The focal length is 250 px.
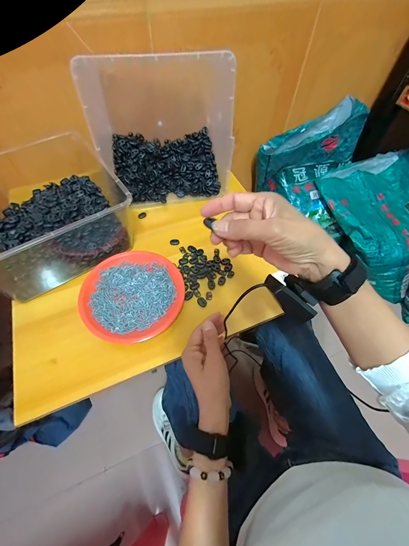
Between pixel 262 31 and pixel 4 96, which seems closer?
pixel 4 96

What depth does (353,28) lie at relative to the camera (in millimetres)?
714

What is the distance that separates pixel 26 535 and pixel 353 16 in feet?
5.466

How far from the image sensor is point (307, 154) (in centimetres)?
97.1

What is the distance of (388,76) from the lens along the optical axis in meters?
0.849

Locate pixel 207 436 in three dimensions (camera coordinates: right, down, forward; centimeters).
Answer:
(0.4, 19.5, 29.8)

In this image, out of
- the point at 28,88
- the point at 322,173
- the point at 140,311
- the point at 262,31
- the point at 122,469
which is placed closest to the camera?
the point at 140,311

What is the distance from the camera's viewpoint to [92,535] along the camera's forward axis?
75.2cm

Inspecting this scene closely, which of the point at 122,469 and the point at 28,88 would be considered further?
the point at 122,469

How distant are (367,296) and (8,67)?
742 millimetres

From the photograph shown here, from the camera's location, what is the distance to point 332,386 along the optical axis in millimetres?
481

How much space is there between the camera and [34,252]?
524 millimetres

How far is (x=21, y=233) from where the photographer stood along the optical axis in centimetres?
53.7

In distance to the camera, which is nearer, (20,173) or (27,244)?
(27,244)

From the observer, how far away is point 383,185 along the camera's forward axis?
100.4cm

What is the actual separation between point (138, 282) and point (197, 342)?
212 millimetres

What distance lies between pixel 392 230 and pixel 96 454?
52.37 inches

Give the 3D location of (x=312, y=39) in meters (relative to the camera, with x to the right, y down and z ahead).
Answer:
(0.301, -0.649, 0.695)

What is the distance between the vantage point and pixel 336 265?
242mm

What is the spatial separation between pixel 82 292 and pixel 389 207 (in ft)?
3.669

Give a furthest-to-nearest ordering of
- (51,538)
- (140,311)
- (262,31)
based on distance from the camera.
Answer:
(51,538), (262,31), (140,311)

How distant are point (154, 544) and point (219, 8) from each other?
3.752ft

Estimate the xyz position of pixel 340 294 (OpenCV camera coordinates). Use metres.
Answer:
(0.136, 0.022, 0.251)
